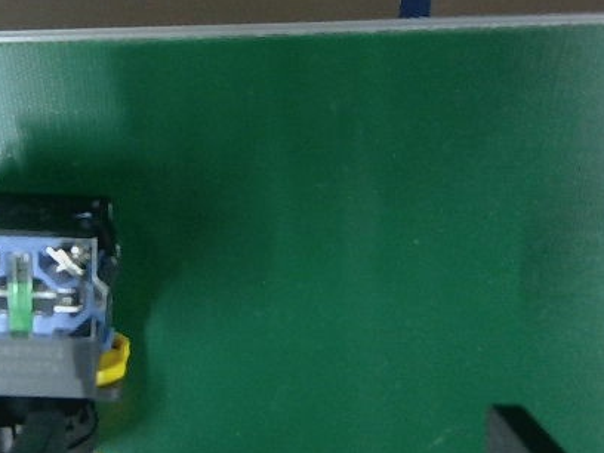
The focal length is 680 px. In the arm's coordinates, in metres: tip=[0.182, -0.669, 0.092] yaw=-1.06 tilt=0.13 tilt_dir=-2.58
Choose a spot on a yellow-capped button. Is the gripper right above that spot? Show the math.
Yellow-capped button: at (27, 324)
Going straight down, the gripper lands at: (265, 376)
Error right in the image ≈ -0.055 m
Error up in the image ≈ 0.026 m
Image right, in the arm's axes = (cos(yaw), sin(yaw)) = (cos(-1.06), sin(-1.06)) = (0.489, -0.872)
Image up, in the arm's axes = (-sin(yaw), cos(yaw)) = (0.872, 0.489)
Move = error right * image right + error up * image up = -0.055 * (0.489, -0.872) + 0.026 * (0.872, 0.489) = (-0.004, 0.061) m
New position = tip + move = (0.182, -0.669) + (-0.004, 0.061) = (0.178, -0.608) m
Distance to move = sqrt((-0.004)^2 + 0.061^2) = 0.061 m
Lined up (within 0.02 m)? 0.061 >= 0.02, so no
